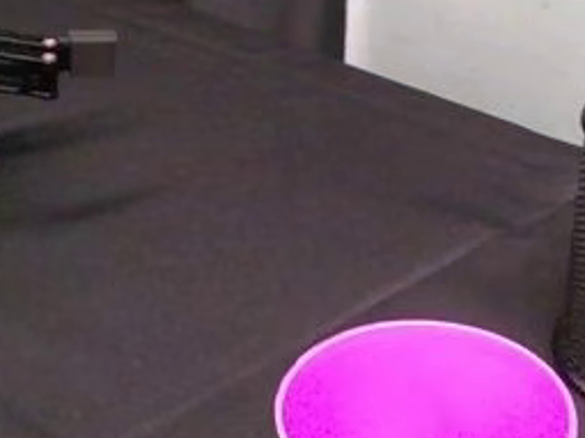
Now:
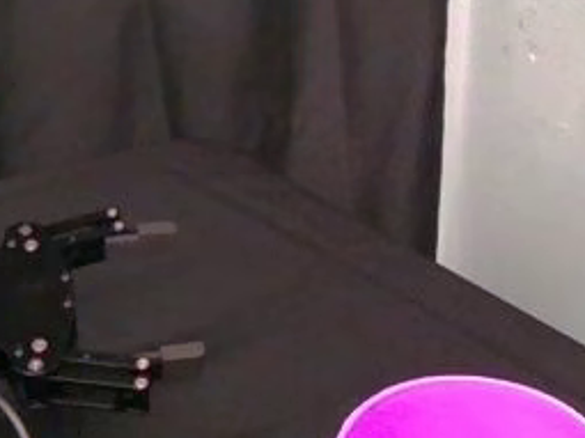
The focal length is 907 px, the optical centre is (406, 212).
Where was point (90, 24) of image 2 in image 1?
out of view
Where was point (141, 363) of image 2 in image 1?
[47, 42]
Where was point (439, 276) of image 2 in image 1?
[354, 73]
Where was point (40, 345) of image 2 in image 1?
out of view
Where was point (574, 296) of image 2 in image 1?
hidden
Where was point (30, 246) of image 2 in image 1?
out of view
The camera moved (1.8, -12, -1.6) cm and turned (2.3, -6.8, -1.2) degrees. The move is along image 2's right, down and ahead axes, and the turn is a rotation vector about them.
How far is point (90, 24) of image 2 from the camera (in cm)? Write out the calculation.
Match in image 1: out of view, so can't triangulate
Depth ≈ 82.0 cm
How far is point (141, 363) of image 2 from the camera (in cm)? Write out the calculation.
Match in image 1: (47, 42)
Lens distortion: small
Corrected for the turn = (47, 42) rotated by (-2.3, 6.8, 1.2) degrees = (171, 79)
Disparity in y = 79 - 363 = -284 px
Pixels from centre = 79 - 212 = -133 px
Depth = (focal length × move down - pixels from centre × move ahead) / disparity = (907 × (-12) - (-133) × (-1.6)) / (-284) = (-10884 - 212.8) / (-284) = -11096.8 / (-284) = 39.1 cm
